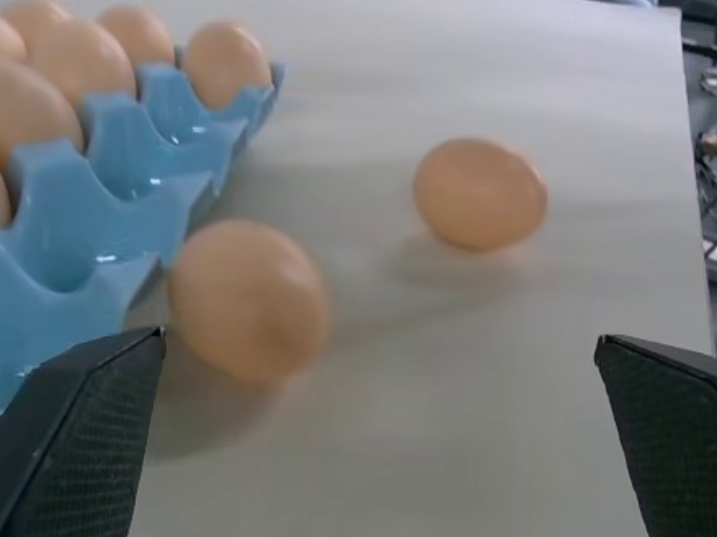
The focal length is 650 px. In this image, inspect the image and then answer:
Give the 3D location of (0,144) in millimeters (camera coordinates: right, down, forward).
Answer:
(-111, -39, 199)

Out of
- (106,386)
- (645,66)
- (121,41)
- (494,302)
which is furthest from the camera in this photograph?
(645,66)

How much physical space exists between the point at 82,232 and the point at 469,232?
0.133 m

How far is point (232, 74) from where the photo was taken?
289 mm

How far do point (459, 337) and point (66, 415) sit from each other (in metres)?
0.152

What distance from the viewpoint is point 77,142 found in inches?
8.66

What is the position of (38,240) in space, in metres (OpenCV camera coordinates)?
(-0.094, -0.008, 0.186)

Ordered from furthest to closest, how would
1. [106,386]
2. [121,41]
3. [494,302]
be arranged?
[121,41], [494,302], [106,386]

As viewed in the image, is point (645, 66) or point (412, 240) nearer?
point (412, 240)

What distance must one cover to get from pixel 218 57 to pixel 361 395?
18.3cm

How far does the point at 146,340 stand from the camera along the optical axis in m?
0.095

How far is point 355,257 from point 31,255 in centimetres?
10.9

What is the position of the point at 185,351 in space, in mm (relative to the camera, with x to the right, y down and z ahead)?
(-50, 24, 185)

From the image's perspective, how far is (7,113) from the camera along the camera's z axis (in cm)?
20.3

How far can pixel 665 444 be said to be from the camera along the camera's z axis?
0.272 feet

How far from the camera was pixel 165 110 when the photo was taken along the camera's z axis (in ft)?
0.885

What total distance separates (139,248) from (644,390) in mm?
146

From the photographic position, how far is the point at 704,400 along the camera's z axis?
75 mm

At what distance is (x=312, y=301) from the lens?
169mm

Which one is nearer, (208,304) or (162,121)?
(208,304)

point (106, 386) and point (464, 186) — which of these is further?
point (464, 186)

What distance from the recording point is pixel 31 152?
0.195 m

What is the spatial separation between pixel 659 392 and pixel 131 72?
24.2cm
